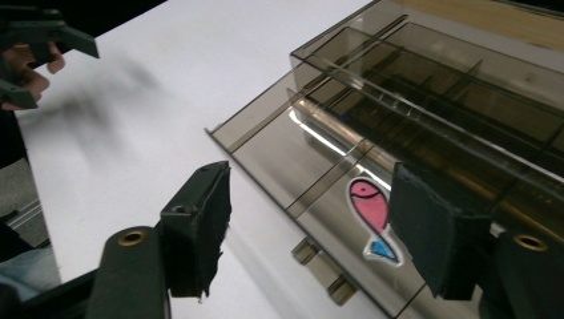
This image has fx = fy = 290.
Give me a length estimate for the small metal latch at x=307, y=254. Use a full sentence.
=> The longest side of the small metal latch at x=307, y=254 is approximately 3.3 cm.
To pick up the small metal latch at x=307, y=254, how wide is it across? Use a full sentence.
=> The small metal latch at x=307, y=254 has a width of 1.1 cm.
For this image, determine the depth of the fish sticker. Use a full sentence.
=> The camera sees the fish sticker at a depth of 16.2 cm.
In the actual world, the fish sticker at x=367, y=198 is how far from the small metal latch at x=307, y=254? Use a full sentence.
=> The fish sticker at x=367, y=198 and the small metal latch at x=307, y=254 are 4.8 cm apart.
